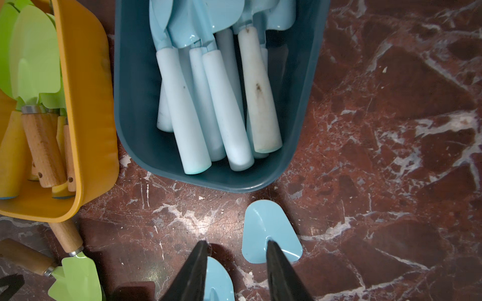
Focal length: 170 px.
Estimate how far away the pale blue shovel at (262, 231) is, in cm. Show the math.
True span: about 6.1 cm
Opposite edges: (243, 232), (293, 230)
Apparent span = sqrt((293 - 243)^2 + (232 - 230)^2) = 50 px
Distance = focal length * true span / apparent span = 170 * 6.1 / 50 = 20.7 cm
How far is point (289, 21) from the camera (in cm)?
16.2
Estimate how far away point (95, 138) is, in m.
0.19
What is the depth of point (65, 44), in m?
0.16
